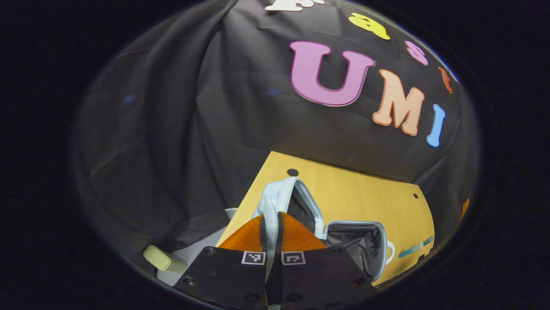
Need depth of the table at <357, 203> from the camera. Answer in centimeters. 43 centimeters
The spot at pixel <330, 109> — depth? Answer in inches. 18 inches
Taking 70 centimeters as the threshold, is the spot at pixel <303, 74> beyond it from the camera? no
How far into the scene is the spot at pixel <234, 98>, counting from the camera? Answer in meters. 0.52 meters
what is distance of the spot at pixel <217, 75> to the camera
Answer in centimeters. 46 centimeters
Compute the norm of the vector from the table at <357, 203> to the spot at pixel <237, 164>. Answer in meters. 0.65 meters
